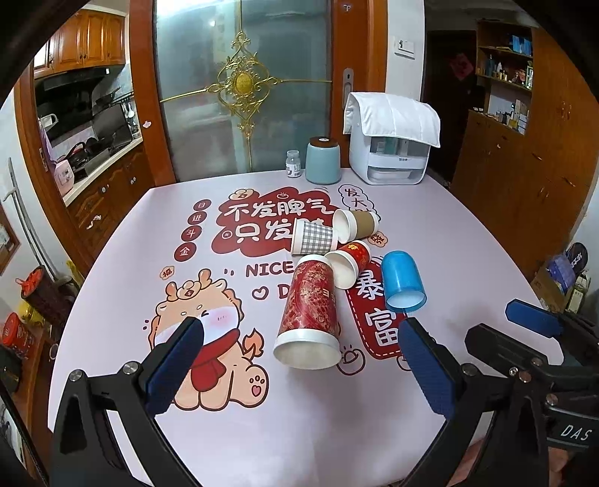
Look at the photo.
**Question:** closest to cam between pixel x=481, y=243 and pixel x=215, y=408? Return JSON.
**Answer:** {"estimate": "pixel x=215, y=408"}

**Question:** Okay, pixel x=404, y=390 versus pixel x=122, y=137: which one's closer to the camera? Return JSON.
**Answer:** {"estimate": "pixel x=404, y=390"}

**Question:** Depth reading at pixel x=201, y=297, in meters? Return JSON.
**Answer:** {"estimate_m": 0.399}

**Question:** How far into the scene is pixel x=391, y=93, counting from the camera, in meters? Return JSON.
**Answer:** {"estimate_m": 0.643}

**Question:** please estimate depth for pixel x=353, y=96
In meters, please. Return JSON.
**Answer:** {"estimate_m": 0.567}

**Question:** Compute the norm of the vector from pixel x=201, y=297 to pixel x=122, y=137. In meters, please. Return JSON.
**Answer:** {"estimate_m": 2.111}

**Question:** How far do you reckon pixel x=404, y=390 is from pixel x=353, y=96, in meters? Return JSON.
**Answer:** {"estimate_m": 0.740}

